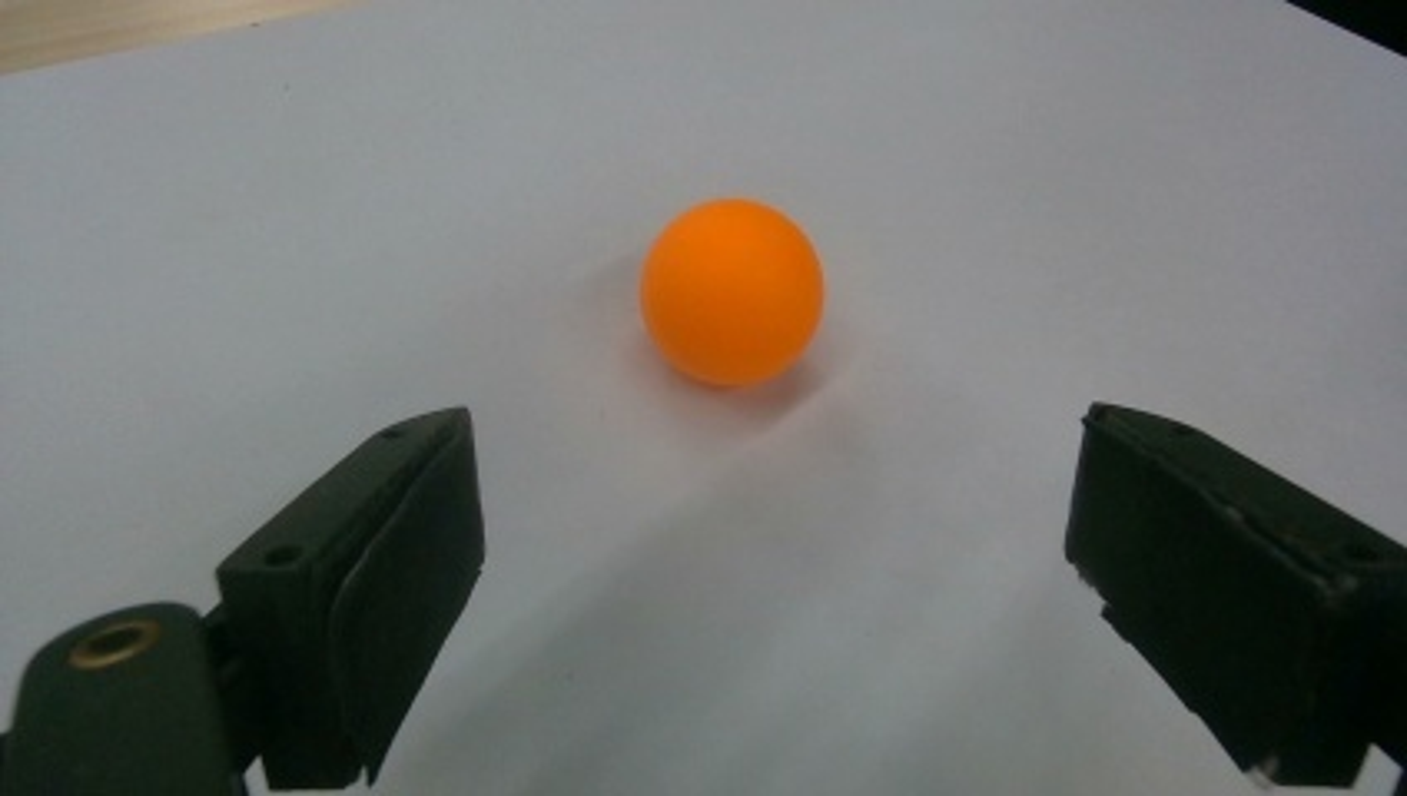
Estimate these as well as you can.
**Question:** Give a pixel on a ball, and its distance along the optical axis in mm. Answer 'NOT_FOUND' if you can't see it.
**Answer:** (x=731, y=296), 143 millimetres

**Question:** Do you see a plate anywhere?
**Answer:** No

